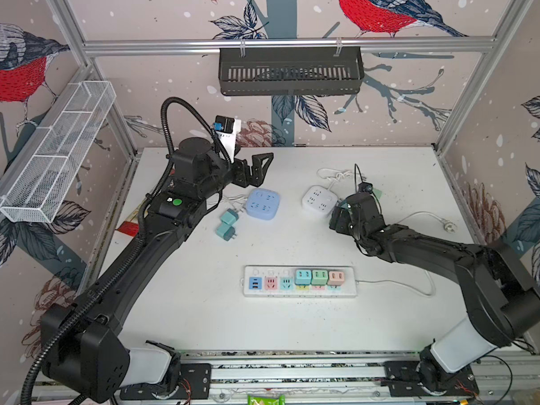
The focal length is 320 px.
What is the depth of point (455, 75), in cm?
104.2
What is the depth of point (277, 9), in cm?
90.6
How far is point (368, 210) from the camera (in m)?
0.731
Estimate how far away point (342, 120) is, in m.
1.198
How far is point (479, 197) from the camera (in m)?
1.040
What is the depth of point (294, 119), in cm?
119.1
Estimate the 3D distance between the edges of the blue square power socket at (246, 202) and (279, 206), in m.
0.109
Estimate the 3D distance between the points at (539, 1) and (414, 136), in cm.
52.4
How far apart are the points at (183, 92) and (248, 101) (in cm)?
22.3
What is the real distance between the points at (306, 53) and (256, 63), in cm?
14.8
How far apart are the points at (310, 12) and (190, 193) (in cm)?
63.5
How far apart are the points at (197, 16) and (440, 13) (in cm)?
67.9
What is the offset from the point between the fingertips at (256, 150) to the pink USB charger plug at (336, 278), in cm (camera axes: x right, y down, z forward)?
20.3, 32.2, 7.9
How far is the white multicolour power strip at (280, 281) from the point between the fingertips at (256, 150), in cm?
36.9
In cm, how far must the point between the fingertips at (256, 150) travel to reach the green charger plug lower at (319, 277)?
36.5
